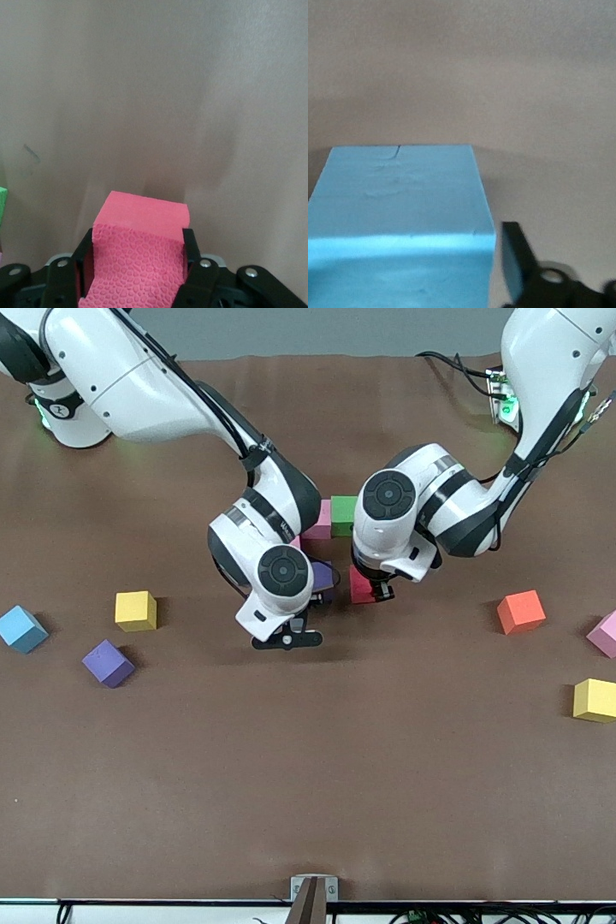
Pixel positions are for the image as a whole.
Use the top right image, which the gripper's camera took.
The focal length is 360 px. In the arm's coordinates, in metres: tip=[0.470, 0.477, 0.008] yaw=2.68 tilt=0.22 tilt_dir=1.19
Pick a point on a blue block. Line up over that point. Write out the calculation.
Blue block: at (394, 235)
Spot straight below the gripper: (413, 221)
Error right in the image ~ -0.003 m
Error up in the image ~ 0.037 m (measured parallel to the ground, though from here the point appears below the landing spot)
Image right, in the arm's axes = (cos(yaw), sin(yaw)) = (cos(2.68), sin(2.68)) = (-0.895, 0.445)
Image up, in the arm's axes = (-sin(yaw), cos(yaw)) = (-0.445, -0.895)
Move = error right * image right + error up * image up = -0.003 * (-0.895, 0.445) + 0.037 * (-0.445, -0.895) = (-0.014, -0.034) m
Target = tip + move = (0.470, 0.477) + (-0.014, -0.034) = (0.456, 0.443) m
Distance to move = sqrt((-0.014)**2 + (-0.034)**2) = 0.037 m
Lined up already (within 0.02 m)? 0.037 >= 0.02, so no
